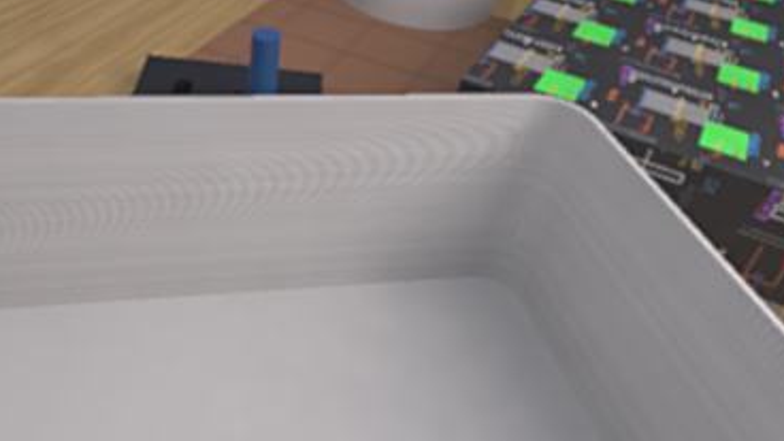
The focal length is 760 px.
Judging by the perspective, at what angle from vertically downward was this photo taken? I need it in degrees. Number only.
53

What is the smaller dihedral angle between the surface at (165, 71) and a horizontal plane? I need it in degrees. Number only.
1

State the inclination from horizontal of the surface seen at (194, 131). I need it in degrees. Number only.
90

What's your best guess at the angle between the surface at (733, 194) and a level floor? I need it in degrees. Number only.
90

